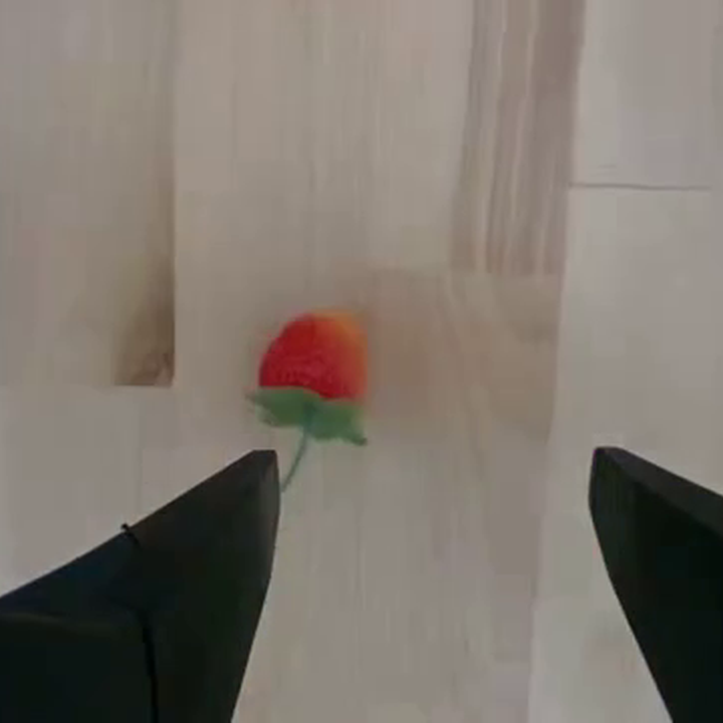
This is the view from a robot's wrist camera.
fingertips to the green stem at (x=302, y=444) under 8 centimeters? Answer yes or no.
Yes.

